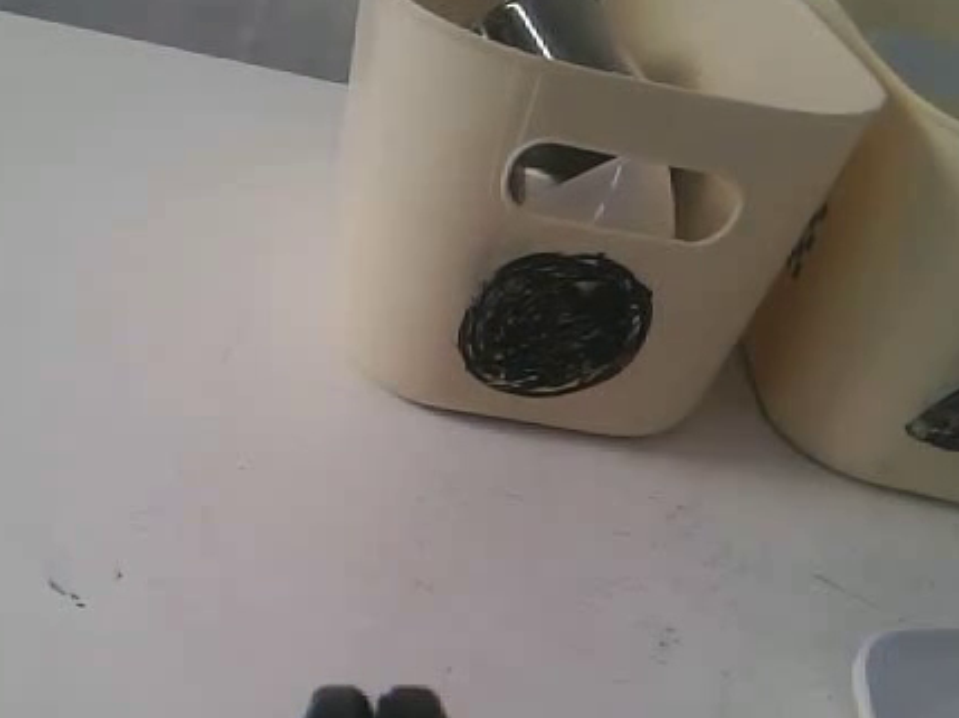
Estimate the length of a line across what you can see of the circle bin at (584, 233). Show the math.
Actual span ≈ 15.9 cm
Edges: (345, 212), (814, 212)
Span in pixels = 814 − 345 = 469 px
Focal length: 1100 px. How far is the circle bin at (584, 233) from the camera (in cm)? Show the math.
Distance = focal length × actual span ÷ span in pixels = 1100 × 15.9 ÷ 469 = 37.3 cm
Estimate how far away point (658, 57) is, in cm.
53.8
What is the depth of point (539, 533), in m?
0.380
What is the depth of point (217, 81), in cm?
66.3
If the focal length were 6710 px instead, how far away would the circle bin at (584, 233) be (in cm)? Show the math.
Distance = focal length × actual span ÷ span in pixels = 6710 × 15.9 ÷ 469 = 227.5 cm
